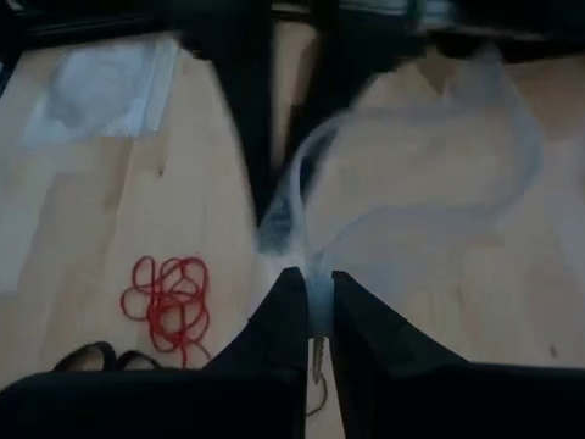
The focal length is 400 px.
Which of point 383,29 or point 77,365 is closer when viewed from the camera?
point 383,29

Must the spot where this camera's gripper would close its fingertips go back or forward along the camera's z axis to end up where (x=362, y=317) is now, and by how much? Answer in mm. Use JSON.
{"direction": "back", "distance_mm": 35}

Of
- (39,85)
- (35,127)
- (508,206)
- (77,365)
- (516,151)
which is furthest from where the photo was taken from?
(39,85)

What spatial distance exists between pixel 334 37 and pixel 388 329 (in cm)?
7.7

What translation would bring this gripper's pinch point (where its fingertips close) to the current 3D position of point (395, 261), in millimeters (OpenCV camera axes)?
(79, 16, 220)

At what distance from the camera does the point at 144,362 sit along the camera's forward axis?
30.2 centimetres

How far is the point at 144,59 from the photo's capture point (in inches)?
19.58

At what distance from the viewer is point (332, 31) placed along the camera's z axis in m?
0.107

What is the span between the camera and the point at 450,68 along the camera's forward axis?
402mm

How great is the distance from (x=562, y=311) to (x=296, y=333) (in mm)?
305

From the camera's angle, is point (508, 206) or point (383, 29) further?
point (508, 206)

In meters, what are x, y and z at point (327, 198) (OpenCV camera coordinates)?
(0.031, -0.020, 0.367)

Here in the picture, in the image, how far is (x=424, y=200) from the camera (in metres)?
0.355

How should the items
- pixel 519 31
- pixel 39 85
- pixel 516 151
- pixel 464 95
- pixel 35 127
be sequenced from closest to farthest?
pixel 519 31 → pixel 516 151 → pixel 464 95 → pixel 35 127 → pixel 39 85

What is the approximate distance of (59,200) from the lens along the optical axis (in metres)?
0.398

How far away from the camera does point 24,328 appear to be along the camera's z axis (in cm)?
33.0

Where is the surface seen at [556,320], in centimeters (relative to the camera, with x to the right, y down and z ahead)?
(19.1, 7.3, 29.4)

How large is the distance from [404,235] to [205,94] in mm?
277

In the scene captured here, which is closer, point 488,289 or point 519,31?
point 519,31

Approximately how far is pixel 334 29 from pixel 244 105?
0.032 meters

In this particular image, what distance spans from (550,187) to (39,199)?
491mm

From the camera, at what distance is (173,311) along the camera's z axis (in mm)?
324

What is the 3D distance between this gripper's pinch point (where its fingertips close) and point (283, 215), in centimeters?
3.2

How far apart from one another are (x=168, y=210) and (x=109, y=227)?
60 mm

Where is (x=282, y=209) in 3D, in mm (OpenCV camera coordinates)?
(-4, -3, 132)

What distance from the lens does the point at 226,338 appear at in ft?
1.015

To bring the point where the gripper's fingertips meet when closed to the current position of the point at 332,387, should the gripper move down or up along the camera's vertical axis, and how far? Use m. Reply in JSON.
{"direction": "down", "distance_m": 0.101}
